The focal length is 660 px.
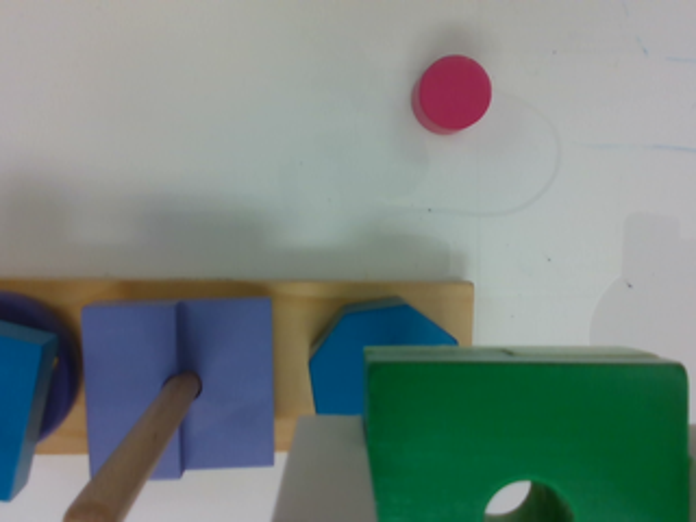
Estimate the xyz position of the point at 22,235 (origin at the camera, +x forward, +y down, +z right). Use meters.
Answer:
(0.336, -0.012, -0.163)

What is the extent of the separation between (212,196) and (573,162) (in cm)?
18.7

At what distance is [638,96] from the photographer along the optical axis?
346mm

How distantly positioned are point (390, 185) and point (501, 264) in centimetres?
7.1

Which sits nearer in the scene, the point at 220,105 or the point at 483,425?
the point at 483,425

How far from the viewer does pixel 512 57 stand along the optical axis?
34.1 cm

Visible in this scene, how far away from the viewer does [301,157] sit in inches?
13.39

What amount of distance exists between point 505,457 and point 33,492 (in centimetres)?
31.4

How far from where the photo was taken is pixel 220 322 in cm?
29.6

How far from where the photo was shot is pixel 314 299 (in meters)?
0.328

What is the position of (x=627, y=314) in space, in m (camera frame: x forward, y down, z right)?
(0.354, 0.029, 0.147)

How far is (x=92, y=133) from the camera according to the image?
0.334 m

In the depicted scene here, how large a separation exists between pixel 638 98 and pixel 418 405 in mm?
294

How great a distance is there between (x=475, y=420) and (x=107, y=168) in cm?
27.7

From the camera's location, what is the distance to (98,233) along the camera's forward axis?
1.109 feet

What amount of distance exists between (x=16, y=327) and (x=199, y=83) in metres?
0.144

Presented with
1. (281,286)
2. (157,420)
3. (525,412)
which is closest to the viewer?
(525,412)

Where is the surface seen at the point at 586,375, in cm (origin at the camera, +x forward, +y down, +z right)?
(10.8, 1.9, 3.8)

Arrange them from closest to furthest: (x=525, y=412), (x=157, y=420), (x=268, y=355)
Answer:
1. (x=525, y=412)
2. (x=157, y=420)
3. (x=268, y=355)

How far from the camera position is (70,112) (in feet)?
1.093

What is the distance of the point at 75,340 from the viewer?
0.320 m

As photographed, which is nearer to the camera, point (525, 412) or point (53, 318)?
point (525, 412)

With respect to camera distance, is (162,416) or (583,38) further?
(583,38)
